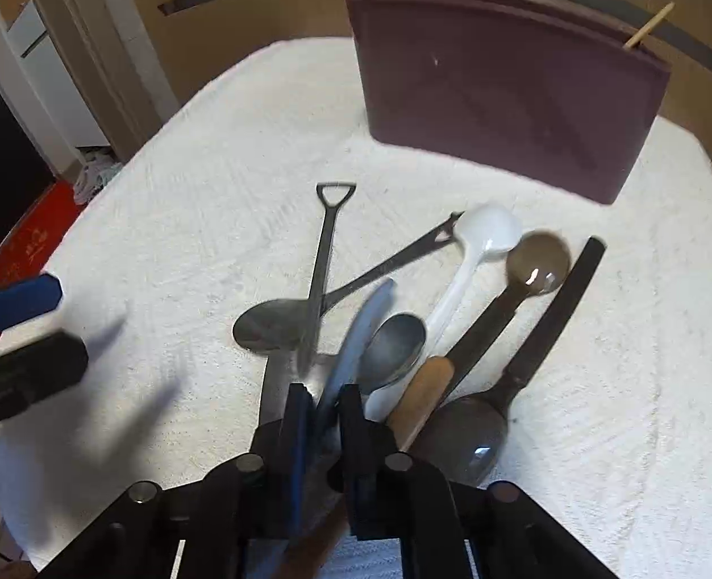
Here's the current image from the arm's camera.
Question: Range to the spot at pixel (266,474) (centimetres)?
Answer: 7.3 centimeters

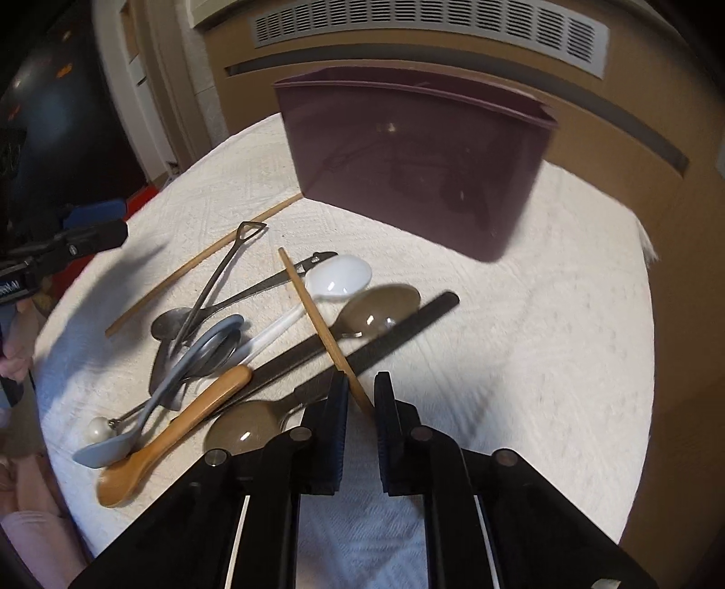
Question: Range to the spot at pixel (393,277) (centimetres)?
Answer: 17.2 centimeters

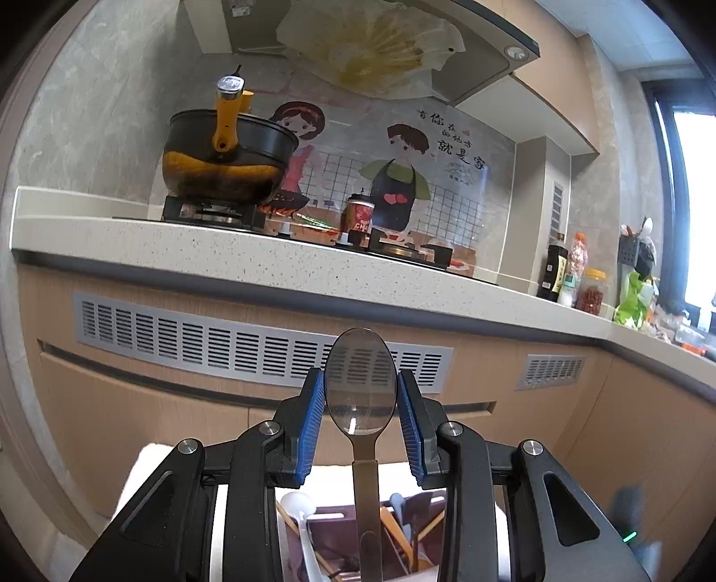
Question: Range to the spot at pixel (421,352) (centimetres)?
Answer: 39.1 centimeters

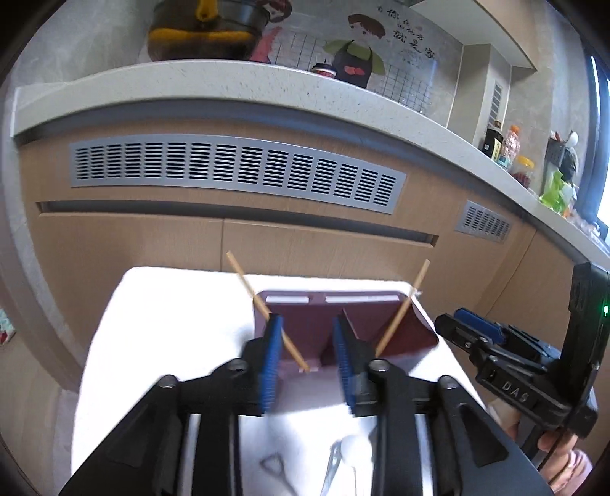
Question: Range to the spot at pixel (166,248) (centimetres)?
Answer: 35.3 centimeters

